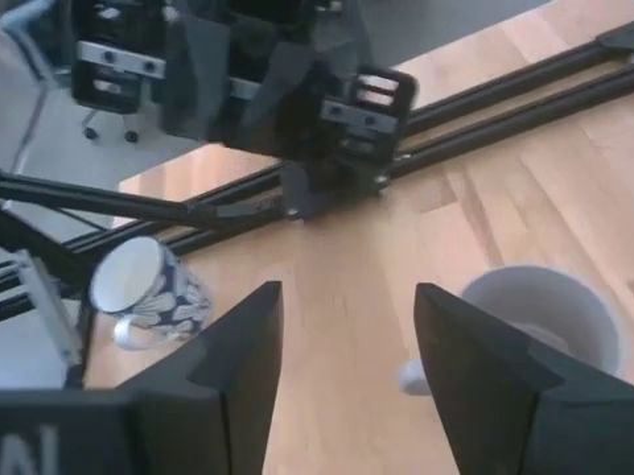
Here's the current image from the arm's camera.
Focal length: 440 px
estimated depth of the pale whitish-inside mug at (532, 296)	32.8cm.
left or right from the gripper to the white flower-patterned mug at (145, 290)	Left.
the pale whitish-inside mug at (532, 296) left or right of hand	Right.
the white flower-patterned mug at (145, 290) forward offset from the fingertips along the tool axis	26.1cm.
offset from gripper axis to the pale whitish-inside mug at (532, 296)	15.7cm right, 10.3cm down.
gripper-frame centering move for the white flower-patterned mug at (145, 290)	16.4cm left, 13.3cm down.
